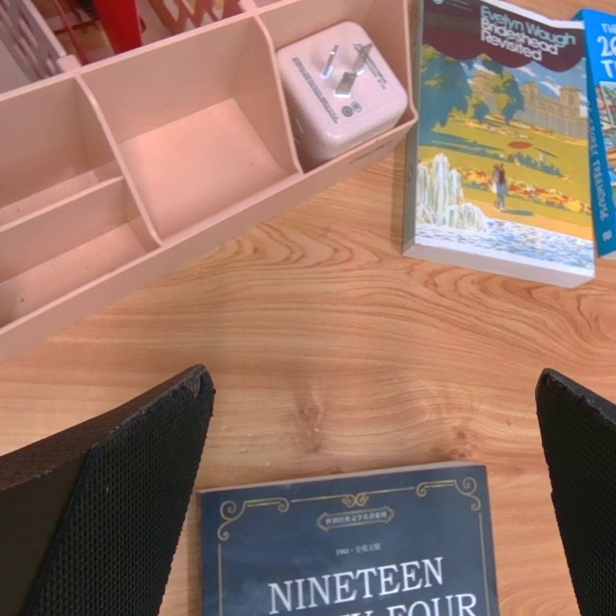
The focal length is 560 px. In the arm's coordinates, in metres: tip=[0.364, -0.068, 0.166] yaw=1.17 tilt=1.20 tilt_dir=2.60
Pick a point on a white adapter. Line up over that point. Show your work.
White adapter: pixel (341, 87)
Spot straight below the gripper: (268, 431)
Error right in the picture ≈ 0.013 m
Error up in the picture ≈ 0.165 m
Picture right, in the arm's axes = (cos(yaw), sin(yaw)) = (cos(1.17), sin(1.17)) = (0.390, 0.921)
Picture up, in the arm's axes = (-sin(yaw), cos(yaw)) = (-0.921, 0.390)
Move = error right × picture right + error up × picture up = 0.013 × (0.390, 0.921) + 0.165 × (-0.921, 0.390) = (-0.147, 0.076) m
New position = tip + move = (0.364, -0.068) + (-0.147, 0.076) = (0.217, 0.008) m
Length of the move = √((-0.147)² + 0.076²) = 0.165 m
Lined up to begin with (within 0.02 m)? 0.165 ≥ 0.02, so no
